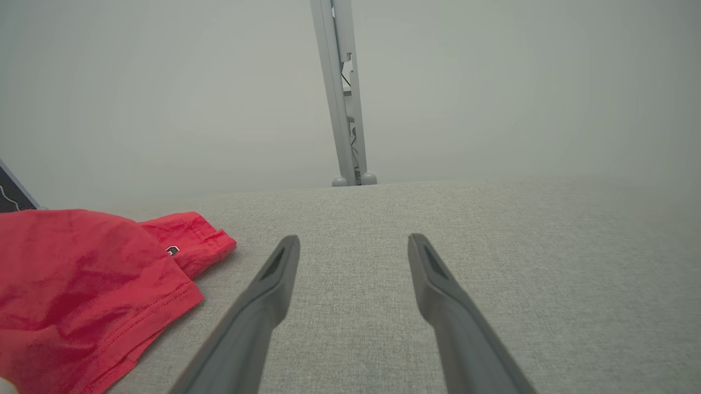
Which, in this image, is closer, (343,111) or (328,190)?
(328,190)

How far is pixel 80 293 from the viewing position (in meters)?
0.169

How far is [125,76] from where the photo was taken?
0.580 metres

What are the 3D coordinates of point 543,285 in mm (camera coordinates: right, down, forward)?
(139, 48, 192)

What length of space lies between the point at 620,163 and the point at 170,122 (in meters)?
1.049

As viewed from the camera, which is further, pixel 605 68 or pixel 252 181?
pixel 252 181

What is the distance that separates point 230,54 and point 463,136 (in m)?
0.520

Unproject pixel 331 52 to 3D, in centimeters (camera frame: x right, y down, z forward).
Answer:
(-3.9, -33.0, 53.0)

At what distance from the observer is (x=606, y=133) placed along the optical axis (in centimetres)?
55.8

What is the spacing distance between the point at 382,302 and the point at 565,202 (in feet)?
0.775

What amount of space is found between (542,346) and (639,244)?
0.508ft

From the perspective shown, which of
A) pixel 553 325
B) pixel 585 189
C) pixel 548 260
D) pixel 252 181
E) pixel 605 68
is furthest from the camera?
pixel 252 181

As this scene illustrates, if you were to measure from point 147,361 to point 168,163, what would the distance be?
0.671 meters

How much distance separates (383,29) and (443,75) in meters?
0.146

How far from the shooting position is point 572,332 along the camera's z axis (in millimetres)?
161

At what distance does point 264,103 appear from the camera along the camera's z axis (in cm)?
59.2

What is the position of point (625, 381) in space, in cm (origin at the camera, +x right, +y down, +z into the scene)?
(14.8, 8.7, 13.6)

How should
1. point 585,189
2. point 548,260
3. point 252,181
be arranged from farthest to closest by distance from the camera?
1. point 252,181
2. point 585,189
3. point 548,260

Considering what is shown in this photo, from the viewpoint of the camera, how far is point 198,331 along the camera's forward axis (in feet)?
0.625

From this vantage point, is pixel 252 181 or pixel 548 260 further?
pixel 252 181

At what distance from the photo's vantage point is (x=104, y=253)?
18.4 centimetres

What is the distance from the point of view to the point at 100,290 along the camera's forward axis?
0.580ft

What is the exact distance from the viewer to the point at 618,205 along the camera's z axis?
10.64 inches
